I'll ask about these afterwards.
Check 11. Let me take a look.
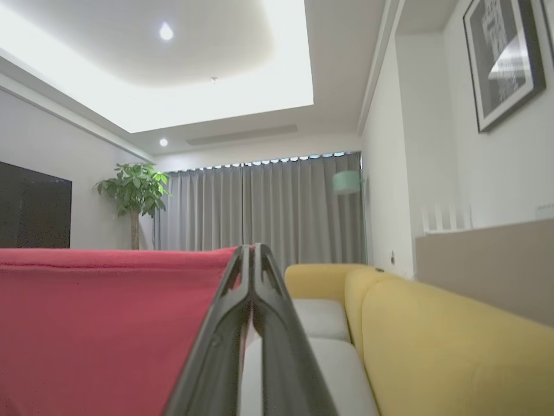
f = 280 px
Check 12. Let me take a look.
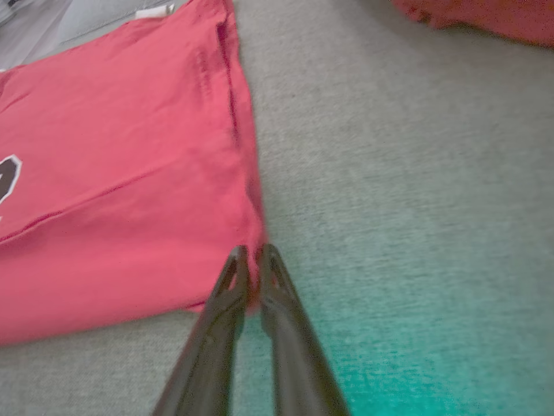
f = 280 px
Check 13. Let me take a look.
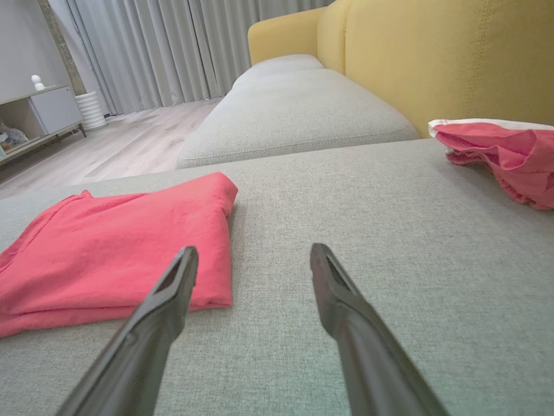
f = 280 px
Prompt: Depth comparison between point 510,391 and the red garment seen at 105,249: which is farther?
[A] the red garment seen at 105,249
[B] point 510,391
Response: A

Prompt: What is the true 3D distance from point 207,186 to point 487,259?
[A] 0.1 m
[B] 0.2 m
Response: B

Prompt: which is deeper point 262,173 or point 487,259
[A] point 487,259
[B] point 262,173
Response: B

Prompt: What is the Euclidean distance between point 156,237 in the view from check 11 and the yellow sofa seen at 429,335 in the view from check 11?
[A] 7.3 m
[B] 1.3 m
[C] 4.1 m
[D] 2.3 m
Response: C

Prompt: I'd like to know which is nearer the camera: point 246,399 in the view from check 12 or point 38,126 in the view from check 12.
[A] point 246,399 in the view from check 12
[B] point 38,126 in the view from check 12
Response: A

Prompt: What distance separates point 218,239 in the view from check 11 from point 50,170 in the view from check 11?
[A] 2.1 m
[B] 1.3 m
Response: A

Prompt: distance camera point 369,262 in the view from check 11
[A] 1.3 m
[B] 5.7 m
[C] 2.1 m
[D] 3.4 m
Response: D

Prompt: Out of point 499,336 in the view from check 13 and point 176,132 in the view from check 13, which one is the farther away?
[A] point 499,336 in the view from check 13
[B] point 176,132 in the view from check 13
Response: B

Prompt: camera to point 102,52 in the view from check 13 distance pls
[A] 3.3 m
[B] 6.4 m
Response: A

